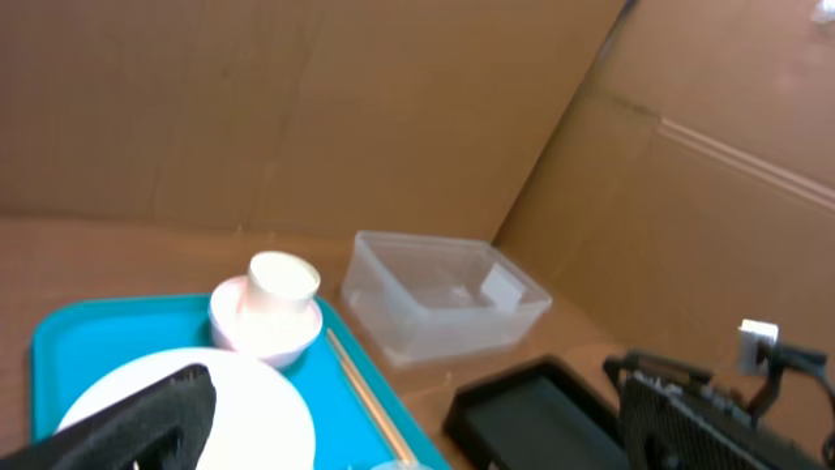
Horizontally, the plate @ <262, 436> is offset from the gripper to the left.
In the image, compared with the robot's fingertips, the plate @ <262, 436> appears lower.
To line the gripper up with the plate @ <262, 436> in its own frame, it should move 5.4 inches to the left and 9.9 inches down.
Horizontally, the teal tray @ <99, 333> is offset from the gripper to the left.
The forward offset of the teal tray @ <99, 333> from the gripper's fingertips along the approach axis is 9.7 inches.
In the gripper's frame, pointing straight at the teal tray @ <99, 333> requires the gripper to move down.
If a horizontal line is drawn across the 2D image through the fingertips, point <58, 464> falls below it.
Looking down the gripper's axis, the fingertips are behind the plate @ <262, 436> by 7.3 inches.
